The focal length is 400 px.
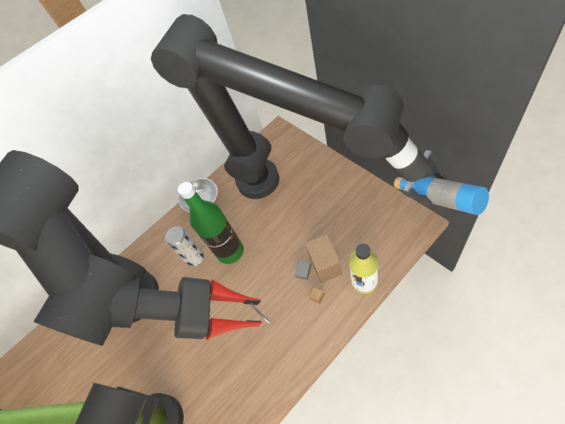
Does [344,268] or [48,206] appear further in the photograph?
[344,268]

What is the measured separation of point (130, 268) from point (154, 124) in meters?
0.43

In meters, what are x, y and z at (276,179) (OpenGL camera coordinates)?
(-0.015, 0.091, -1.127)

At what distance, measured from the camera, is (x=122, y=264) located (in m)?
0.95

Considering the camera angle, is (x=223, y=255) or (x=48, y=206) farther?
(x=223, y=255)

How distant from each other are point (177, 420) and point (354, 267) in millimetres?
494

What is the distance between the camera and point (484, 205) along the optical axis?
2.745ft

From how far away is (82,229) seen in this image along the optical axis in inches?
27.98

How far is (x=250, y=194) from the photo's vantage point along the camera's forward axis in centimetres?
111.9

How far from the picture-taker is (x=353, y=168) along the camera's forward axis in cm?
112.8

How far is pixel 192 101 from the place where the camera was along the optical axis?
1199mm

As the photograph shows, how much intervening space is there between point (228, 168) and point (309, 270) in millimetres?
342

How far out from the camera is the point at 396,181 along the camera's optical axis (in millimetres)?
1002

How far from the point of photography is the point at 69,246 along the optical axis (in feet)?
1.98

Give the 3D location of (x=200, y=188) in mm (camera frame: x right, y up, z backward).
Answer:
(-240, 69, -1187)

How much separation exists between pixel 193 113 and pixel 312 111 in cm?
58.2

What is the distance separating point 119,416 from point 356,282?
52.3 centimetres

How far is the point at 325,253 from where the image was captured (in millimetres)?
925

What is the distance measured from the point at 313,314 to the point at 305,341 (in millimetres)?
66

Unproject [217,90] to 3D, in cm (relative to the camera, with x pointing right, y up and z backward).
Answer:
(-13.9, 26.2, -86.3)
